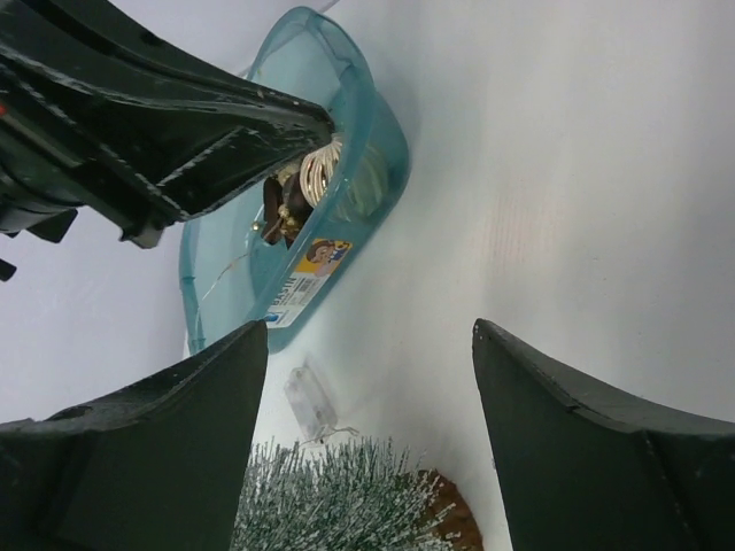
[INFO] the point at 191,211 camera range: 21.2 cm.
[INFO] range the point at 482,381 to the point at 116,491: 10.2 cm.
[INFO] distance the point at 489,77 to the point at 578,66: 7.1 cm.
